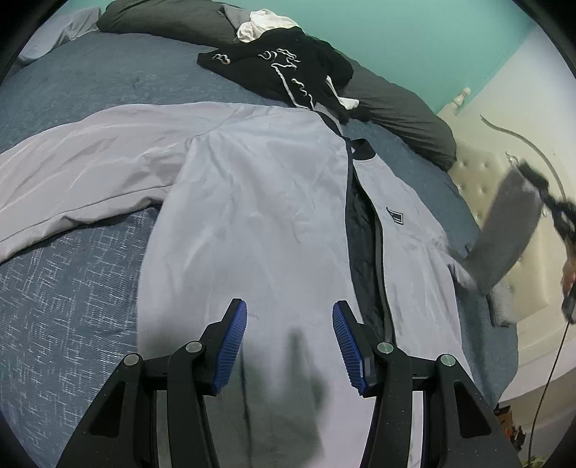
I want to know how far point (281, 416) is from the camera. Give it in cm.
Approximately 12.3 centimetres.

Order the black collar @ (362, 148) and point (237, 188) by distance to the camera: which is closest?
Point (237, 188), I think.

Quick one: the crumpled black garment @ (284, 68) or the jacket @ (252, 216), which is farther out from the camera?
The crumpled black garment sits farther back.

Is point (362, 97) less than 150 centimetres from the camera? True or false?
true

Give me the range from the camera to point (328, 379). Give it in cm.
Roughly 15.9 centimetres.

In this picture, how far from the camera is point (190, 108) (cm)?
That's 22.5 centimetres.

